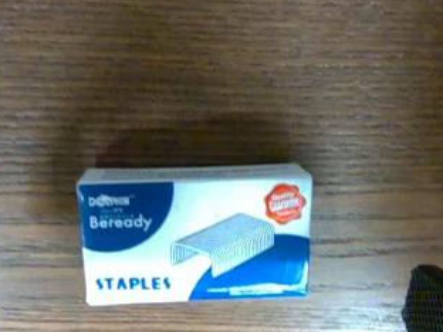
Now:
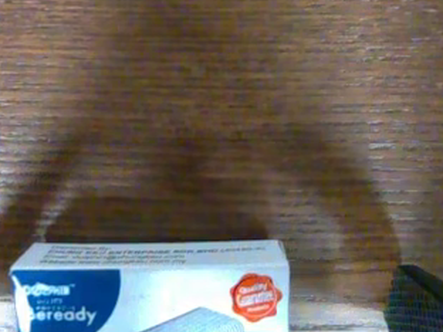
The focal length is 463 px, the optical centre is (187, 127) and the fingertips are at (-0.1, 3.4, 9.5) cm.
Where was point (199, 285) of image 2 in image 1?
[238, 194]
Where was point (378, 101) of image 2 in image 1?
[379, 48]
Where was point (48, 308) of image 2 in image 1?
[110, 217]
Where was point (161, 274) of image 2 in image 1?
[207, 185]
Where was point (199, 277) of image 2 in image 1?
[239, 187]
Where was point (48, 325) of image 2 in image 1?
[110, 232]
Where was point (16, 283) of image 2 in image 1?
[80, 196]
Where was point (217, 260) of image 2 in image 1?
[252, 175]
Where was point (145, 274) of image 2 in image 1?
[194, 185]
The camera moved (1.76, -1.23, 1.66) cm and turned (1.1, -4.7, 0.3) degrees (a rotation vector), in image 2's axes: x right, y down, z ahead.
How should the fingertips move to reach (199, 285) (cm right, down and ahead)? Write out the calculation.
In image 1: (238, 194)
Lens distortion: small
Without the rotation = (238, 194) rotated by (-1.1, 4.7, -0.3) degrees = (277, 204)
Shift in y = 204 − 285 = -81 px
Pixels from centre = 204 − 127 = 77 px
Depth = (focal length × move down − pixels from centre × move ahead) ÷ shift = (463 × (-1.23) − 77 × 1.66) ÷ (-81) = (-569.49 − 127.82) ÷ (-81) = -697.31 ÷ (-81) = 8.6 cm
Right of the camera = (x − centre x) × depth ÷ focal length = (199 − 187) × 8.6 ÷ 463 = 0.2 cm
Down from the camera = (y − centre y) × depth ÷ focal length = (285 − 127) × 8.6 ÷ 463 = 2.9 cm
From the fingertips = (right, down, depth) − fingertips = (0.2, 2.9, 8.6) − (-0.1, 3.4, 9.5) = (0.3, -0.5, -0.9) cm
Would the fingertips close on that exact spot? yes
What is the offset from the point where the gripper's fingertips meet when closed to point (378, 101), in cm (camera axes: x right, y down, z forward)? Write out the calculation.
In image 1: (379, 48)
Lens distortion: small
Without the rotation = (379, 48) rotated by (-1.1, 4.7, -0.3) degrees = (424, 53)
Shift in y = 53 − 101 = -48 px
Pixels from centre = 53 − 127 = -74 px
Depth = (focal length × move down − pixels from centre × move ahead) ÷ shift = (463 × (-1.23) − (-74) × 1.66) ÷ (-48) = (-569.49 − (-122.84)) ÷ (-48) = -446.65 ÷ (-48) = 9.3 cm
Right of the camera = (x − centre x) × depth ÷ focal length = (378 − 187) × 9.3 ÷ 463 = 3.8 cm
Down from the camera = (y − centre y) × depth ÷ focal length = (101 − 127) × 9.3 ÷ 463 = -0.5 cm
From the fingertips = (right, down, depth) − fingertips = (3.8, -0.5, 9.3) − (-0.1, 3.4, 9.5) = (3.9, -3.9, -0.2) cm
Would the fingertips close on that exact spot? no
